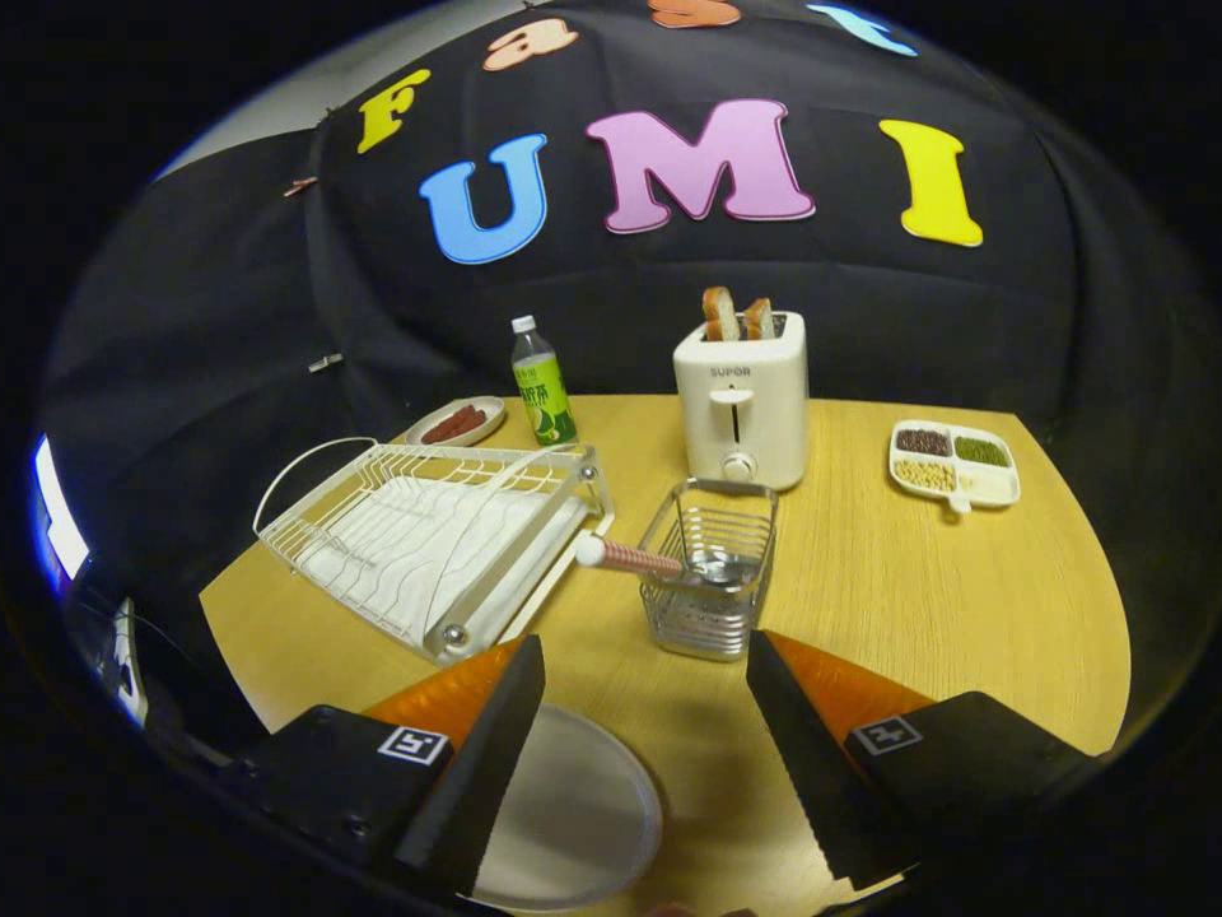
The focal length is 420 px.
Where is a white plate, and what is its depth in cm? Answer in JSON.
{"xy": [570, 766], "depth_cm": 18.6}
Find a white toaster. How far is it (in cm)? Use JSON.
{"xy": [741, 377], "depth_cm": 34.0}
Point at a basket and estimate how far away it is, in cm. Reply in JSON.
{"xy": [713, 530], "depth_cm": 30.8}
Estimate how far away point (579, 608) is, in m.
0.316
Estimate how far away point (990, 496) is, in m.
0.314
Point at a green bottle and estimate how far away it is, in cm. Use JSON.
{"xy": [537, 371], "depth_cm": 49.8}
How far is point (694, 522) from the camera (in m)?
0.304
